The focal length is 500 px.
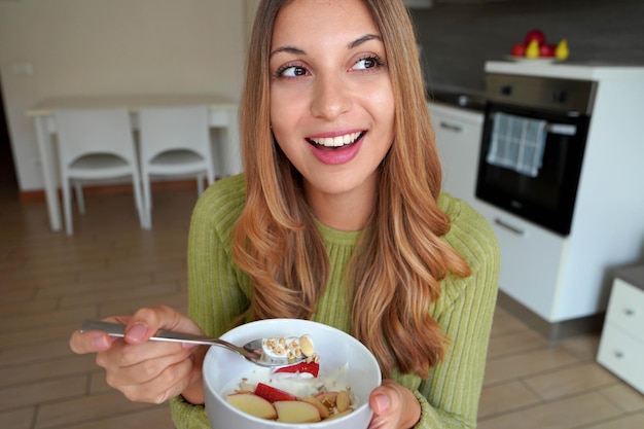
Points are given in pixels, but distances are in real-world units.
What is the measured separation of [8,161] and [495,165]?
5048 millimetres

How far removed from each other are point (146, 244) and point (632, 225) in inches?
104

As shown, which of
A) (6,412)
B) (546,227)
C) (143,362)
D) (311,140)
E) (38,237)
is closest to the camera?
(143,362)

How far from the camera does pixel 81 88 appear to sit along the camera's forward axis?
157 inches

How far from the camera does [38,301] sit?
8.02 ft

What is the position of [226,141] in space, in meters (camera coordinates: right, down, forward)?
(-0.80, -0.62, 4.19)

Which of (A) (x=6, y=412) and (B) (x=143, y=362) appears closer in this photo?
(B) (x=143, y=362)

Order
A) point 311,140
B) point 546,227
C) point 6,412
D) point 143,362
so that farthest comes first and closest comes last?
1. point 546,227
2. point 6,412
3. point 311,140
4. point 143,362

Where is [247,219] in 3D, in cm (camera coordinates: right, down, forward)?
(-12, 1, 81)

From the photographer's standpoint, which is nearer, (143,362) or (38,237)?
(143,362)

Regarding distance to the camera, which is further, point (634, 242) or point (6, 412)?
point (634, 242)

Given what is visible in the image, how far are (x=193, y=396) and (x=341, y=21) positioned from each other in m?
0.58

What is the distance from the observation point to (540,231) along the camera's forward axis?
2.14 meters

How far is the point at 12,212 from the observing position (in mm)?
3793

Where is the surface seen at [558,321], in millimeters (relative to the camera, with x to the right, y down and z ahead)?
(1016, 460, 2139)

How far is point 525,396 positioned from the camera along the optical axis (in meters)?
1.83

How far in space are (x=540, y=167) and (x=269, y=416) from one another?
1940mm

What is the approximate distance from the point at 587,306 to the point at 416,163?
179 cm

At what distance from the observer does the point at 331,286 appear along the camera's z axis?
88cm

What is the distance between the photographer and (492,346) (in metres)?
2.13

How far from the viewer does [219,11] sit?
4.15 m

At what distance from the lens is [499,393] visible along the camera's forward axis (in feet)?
6.06

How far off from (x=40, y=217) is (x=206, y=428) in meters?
3.54
